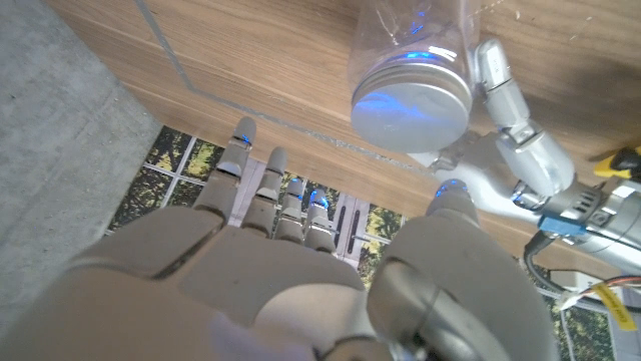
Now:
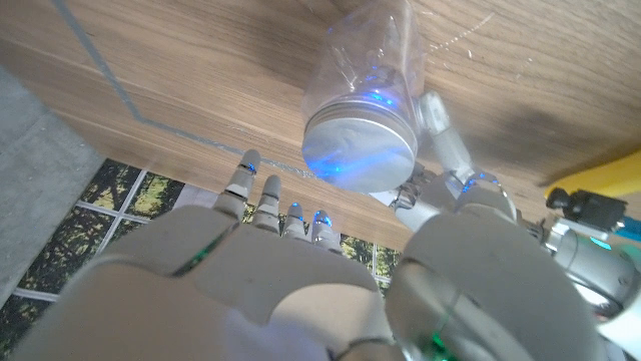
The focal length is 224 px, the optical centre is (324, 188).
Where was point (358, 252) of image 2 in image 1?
[386, 221]
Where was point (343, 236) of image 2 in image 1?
[372, 206]
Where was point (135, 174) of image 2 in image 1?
[187, 141]
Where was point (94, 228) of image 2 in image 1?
[158, 186]
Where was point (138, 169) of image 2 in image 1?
[189, 136]
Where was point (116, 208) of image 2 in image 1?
[173, 169]
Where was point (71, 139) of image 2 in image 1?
[137, 108]
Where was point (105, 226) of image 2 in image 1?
[166, 184]
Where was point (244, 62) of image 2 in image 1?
[285, 33]
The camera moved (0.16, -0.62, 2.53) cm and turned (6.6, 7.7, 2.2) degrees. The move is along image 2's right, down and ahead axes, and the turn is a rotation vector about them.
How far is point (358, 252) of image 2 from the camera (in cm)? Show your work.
In image 1: (386, 221)
Lens distortion: small
With the camera's turn undone = (386, 221) rotated by (-6.6, -7.7, -2.2) degrees = (357, 245)
Disparity in y = 245 − 252 = -7 px, too small to triangulate
Depth ≈ 65.6 cm
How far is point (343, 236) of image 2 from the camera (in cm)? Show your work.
In image 1: (372, 206)
Lens distortion: small
With the camera's turn undone = (372, 206) rotated by (-6.6, -7.7, -2.2) degrees = (343, 230)
Disparity in y = 230 − 236 = -6 px, too small to triangulate
Depth ≈ 66.5 cm
